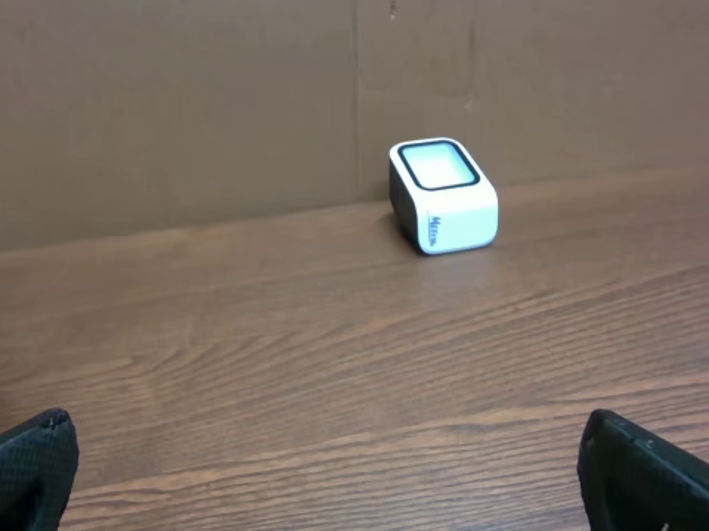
is the camera less than 24 cm away from pixel (139, 224)
(Y/N)
N.

Which lies at a shorter distance from the camera: pixel (411, 27) or pixel (613, 148)?
Pixel (411, 27).

From where this photo was taken, how far away is pixel (225, 251) (centimeters)?
53.8 cm.

From the camera, how far is pixel (172, 269) (centimeters)?
50.7 cm.

Tell me if pixel (446, 257) is nearer to the camera than 100 cm. (Y/N)
Y.

